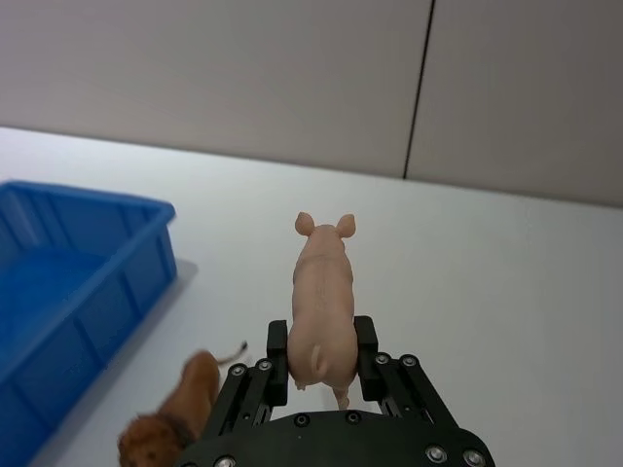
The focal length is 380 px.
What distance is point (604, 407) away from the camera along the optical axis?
0.832 feet

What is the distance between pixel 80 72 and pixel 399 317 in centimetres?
56.2

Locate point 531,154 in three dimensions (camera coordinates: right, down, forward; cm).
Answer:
(26.3, -9.5, 45.3)

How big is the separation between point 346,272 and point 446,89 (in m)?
0.349

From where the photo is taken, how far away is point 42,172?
517mm

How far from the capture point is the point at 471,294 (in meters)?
0.338

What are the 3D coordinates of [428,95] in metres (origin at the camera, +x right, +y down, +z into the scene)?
(0.139, -0.162, 0.447)

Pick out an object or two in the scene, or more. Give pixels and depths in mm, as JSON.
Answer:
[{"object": "wall", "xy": [244, 68], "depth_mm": 488}]

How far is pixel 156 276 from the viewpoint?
32.1cm

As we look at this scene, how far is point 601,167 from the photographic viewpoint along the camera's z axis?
439 mm

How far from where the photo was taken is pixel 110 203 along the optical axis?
33.0 cm

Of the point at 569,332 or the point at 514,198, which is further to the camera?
the point at 514,198

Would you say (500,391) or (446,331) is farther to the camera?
(446,331)

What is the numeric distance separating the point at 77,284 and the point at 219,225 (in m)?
0.147

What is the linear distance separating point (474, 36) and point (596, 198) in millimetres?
248

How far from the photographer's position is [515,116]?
1.423 feet

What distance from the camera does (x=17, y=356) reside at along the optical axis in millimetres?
200
